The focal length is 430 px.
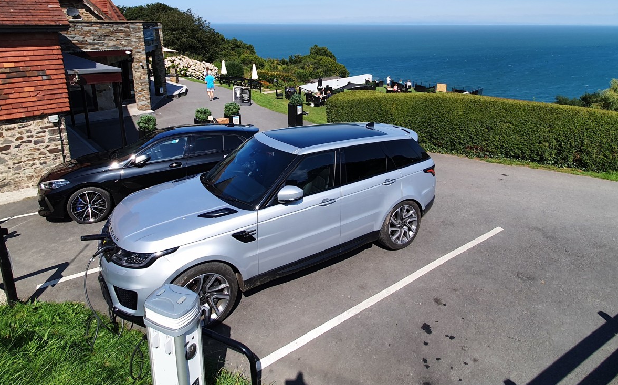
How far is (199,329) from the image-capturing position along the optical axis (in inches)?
123

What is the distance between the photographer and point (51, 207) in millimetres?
7612

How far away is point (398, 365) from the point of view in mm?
4267

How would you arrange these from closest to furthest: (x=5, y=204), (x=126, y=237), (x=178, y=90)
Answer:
(x=126, y=237)
(x=5, y=204)
(x=178, y=90)

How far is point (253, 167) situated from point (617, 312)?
485 cm

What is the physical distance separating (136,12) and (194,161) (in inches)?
2577

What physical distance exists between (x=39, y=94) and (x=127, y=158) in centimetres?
410

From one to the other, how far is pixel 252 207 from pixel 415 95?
33.1ft

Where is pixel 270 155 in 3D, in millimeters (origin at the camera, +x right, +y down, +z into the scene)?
(-519, -500, 5824)

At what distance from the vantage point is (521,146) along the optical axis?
1211cm

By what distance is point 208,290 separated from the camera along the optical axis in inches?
189

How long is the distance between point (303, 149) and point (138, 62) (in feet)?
56.0

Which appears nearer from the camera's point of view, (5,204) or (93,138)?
(5,204)

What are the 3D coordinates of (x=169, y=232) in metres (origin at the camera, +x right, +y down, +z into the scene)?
(-1.48, 0.43, 4.61)

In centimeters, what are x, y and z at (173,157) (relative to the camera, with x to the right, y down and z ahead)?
(-257, -67, 829)

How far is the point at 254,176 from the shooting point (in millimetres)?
5591

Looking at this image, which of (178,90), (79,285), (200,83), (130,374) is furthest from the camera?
(200,83)

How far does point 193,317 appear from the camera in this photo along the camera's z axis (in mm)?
3021

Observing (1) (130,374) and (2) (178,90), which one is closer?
(1) (130,374)

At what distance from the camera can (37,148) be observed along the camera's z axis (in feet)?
34.6

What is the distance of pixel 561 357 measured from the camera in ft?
14.2

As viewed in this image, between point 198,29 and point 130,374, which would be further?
point 198,29

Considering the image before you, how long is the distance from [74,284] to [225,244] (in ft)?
8.49
